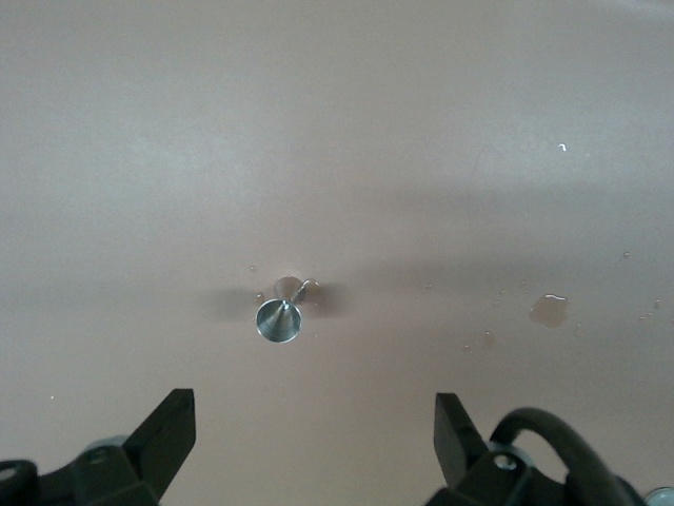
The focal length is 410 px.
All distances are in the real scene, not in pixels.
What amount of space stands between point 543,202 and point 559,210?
0.079ft

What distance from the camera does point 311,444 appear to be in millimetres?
585

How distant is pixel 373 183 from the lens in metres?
0.516

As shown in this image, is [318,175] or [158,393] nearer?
[318,175]

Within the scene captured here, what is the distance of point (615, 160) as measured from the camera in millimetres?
519

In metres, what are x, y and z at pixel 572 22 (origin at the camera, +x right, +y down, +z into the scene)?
(0.278, -0.281, 0.485)

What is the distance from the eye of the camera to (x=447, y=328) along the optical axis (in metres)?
0.556

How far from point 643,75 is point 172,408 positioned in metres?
0.628

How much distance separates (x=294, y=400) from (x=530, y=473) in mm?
505

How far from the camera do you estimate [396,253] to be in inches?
21.03

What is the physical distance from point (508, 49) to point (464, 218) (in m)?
0.209

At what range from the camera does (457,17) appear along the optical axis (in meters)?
0.481

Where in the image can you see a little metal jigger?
(280, 316)

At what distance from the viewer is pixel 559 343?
0.566 meters

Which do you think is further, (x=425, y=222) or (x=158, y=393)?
(x=158, y=393)

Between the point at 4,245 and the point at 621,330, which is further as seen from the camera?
the point at 621,330

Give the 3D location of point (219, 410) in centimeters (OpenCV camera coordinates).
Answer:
(-17.0, 21.5, 57.2)

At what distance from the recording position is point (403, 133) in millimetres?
505
